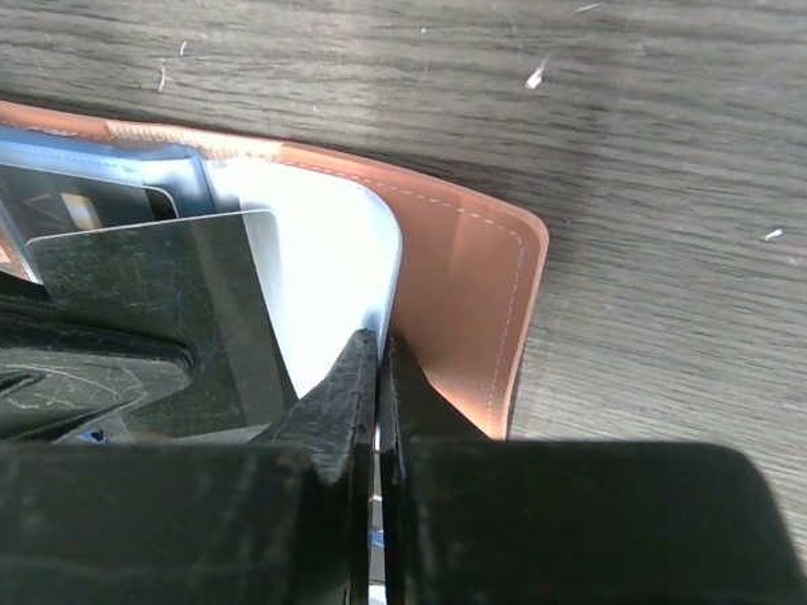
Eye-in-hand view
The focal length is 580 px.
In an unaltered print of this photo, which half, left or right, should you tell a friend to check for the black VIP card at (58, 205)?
left
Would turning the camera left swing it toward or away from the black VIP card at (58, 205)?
toward
